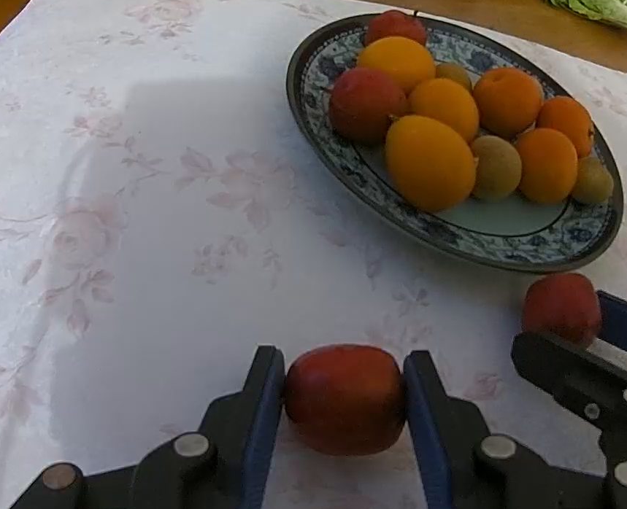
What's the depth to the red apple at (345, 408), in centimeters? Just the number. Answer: 10.4
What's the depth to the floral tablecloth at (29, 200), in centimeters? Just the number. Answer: 15.1
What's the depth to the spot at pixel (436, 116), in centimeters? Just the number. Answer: 17.0
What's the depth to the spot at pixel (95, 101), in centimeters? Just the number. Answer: 18.5
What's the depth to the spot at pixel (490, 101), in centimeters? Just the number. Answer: 19.1
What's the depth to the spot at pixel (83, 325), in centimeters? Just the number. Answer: 13.1
